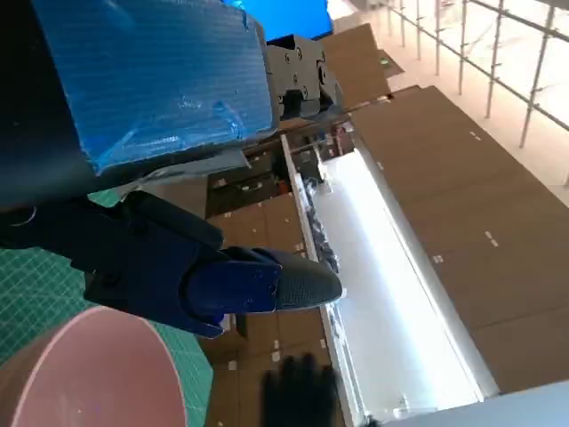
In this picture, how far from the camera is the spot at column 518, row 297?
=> It's 5.8 ft away.
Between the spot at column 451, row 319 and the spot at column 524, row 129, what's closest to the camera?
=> That would be the spot at column 451, row 319.
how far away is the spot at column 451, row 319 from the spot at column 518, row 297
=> I'd say 1.1 ft.
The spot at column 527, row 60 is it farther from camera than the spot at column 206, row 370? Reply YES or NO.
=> YES.
